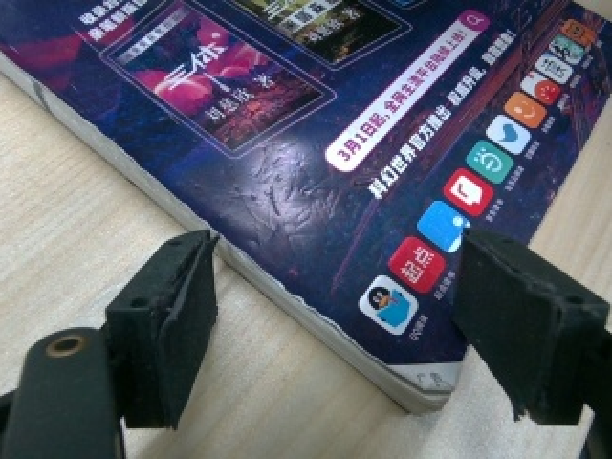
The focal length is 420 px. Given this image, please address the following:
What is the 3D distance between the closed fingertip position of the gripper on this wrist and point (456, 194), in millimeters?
41

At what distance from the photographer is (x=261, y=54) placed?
13.4cm

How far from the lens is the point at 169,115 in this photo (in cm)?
11.9

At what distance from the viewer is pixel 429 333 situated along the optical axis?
0.310 feet

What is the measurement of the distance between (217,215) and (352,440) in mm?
64

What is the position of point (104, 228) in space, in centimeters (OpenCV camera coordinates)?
(-5.5, 0.0, 11.2)

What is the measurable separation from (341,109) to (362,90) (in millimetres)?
12

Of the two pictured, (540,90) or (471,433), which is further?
(540,90)

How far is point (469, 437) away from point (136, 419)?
7.9 cm

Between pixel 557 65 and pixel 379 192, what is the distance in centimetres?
9.9

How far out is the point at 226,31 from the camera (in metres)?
0.137

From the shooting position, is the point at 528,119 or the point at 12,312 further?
the point at 528,119

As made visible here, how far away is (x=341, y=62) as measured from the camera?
0.452 ft

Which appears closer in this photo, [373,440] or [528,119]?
[373,440]

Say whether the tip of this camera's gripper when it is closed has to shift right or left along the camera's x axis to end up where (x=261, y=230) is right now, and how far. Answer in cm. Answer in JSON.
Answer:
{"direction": "left", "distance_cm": 2.1}

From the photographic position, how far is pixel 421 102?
0.136m

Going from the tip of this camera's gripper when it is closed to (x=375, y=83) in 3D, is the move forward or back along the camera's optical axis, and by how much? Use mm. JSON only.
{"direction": "forward", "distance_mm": 22}

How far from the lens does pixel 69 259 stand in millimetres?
107

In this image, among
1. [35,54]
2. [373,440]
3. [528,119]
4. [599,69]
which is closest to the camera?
[373,440]

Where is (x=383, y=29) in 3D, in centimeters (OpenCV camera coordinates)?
(2.8, -7.2, 14.8)

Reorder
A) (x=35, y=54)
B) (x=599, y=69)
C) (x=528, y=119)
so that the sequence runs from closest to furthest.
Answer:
(x=35, y=54), (x=528, y=119), (x=599, y=69)

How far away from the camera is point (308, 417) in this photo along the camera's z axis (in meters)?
0.098

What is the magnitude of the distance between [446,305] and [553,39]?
0.132 m

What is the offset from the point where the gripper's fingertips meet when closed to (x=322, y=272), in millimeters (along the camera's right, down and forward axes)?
(-5, 3, -9)

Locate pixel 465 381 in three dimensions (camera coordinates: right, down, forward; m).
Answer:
(0.041, 0.039, 0.107)

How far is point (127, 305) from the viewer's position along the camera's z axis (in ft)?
0.203

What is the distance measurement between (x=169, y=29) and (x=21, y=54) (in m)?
0.043
